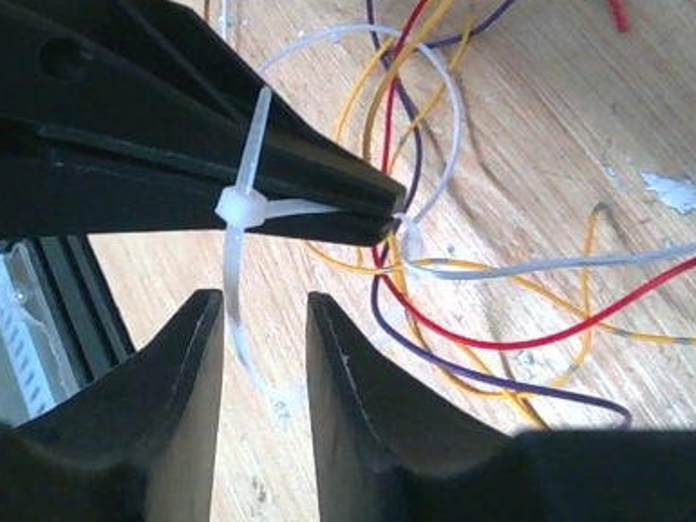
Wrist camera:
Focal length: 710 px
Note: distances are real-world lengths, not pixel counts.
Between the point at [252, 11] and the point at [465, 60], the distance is 0.104 meters.
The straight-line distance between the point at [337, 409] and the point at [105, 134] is 0.066 meters.
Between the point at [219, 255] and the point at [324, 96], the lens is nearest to the point at [324, 96].
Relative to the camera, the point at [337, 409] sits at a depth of 0.108 meters.
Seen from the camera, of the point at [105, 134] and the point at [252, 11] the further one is the point at [252, 11].
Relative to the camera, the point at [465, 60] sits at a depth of 0.220 meters.
